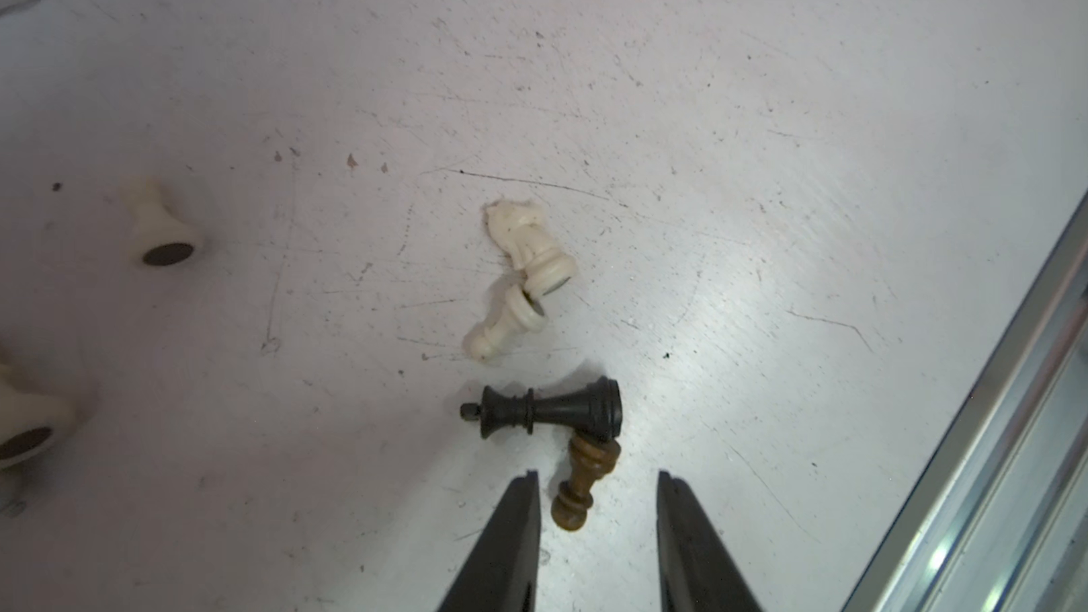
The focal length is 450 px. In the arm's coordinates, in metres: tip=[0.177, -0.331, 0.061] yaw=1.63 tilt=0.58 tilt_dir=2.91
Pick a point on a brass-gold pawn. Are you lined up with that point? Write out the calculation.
Brass-gold pawn: pixel (594, 455)
Where the gripper would land: (569, 441)
Gap right in the image ≈ 0.007 m
Gap up in the image ≈ -0.003 m
Image right, in the arm's axes = (cos(yaw), sin(yaw)) = (cos(1.63), sin(1.63)) = (-0.059, 0.998)
Image up, in the arm's axes = (-sin(yaw), cos(yaw)) = (-0.998, -0.059)
Move = gap right × image right + gap up × image up = 0.007 × (-0.059, 0.998) + (-0.003) × (-0.998, -0.059) = (0.003, 0.007) m
Goal = tip + move = (0.177, -0.331) + (0.003, 0.007) = (0.180, -0.324) m
Length of the move = √(0.003² + 0.007²) = 0.008 m
Lined up (within 0.02 m)? 0.008 < 0.02, so yes
